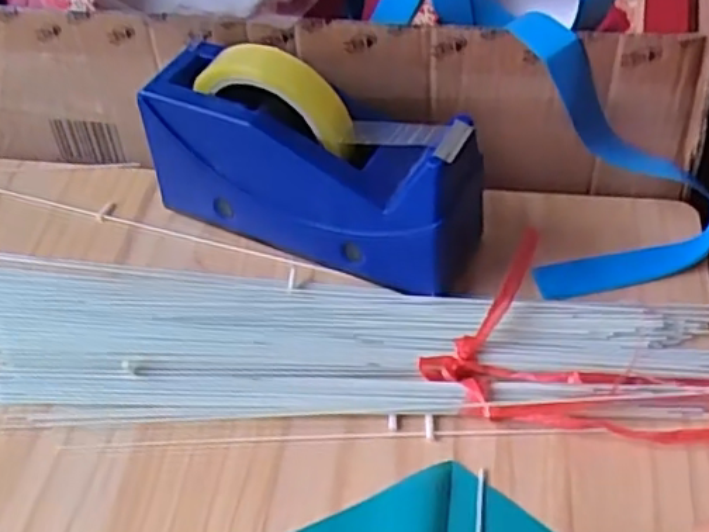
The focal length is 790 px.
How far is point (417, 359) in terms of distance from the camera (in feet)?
1.43

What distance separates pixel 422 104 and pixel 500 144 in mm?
57

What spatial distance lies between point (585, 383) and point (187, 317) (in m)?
0.22

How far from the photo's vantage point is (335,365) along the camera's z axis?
43.8 cm

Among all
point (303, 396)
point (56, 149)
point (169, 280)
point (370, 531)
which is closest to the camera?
point (370, 531)

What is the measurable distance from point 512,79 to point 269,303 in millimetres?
202

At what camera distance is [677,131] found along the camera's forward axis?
0.50 metres

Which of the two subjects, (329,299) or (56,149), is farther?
(56,149)

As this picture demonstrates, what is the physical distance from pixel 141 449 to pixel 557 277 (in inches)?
10.12

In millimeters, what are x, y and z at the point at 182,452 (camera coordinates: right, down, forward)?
(-91, 99, 416)

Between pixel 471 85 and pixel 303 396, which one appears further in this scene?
pixel 471 85

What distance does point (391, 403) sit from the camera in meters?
0.42

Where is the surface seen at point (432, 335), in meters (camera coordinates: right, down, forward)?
(0.044, 0.039, 0.447)

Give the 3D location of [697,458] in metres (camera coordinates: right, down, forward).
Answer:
(0.168, 0.095, 0.401)

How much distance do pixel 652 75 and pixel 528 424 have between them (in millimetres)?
219

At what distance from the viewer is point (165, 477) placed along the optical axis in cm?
40.8

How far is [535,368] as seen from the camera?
1.398 ft

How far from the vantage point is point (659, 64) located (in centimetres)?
46.8

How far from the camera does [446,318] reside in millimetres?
453

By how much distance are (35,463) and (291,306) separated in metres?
0.16

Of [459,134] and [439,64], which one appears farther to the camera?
[439,64]

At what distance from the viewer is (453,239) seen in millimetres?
445

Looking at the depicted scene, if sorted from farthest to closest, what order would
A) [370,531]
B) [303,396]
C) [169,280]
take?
[169,280]
[303,396]
[370,531]
